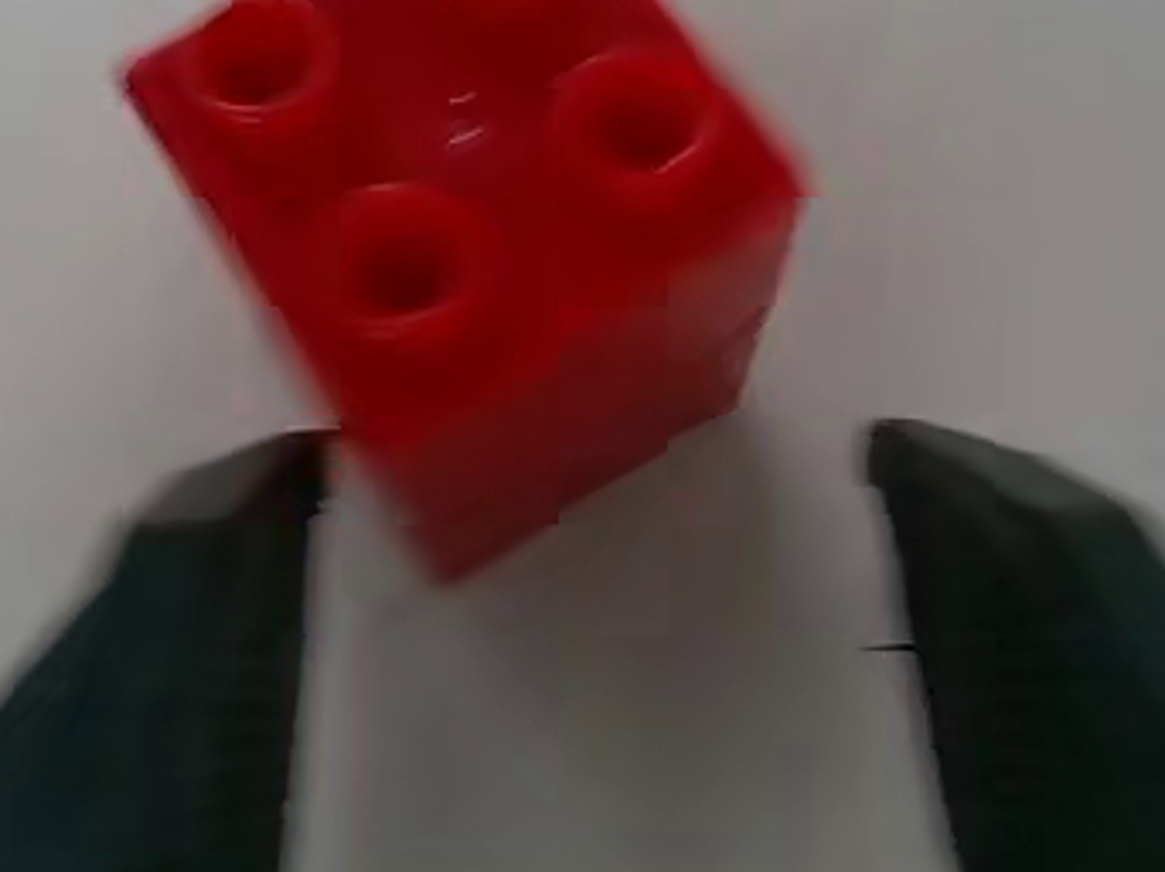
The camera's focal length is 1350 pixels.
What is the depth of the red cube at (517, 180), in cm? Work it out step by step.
Actual span ≈ 3.1 cm
Edge pixels: (287, 326), (708, 60)
Apparent span = √((708 - 287)² + (326 - 60)²) = 498 px
Depth = focal length · actual span / apparent span = 1350 · 3.1 / 498 = 8.4 cm
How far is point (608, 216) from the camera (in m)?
0.084
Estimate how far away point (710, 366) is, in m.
0.098
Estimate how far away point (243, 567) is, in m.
0.082
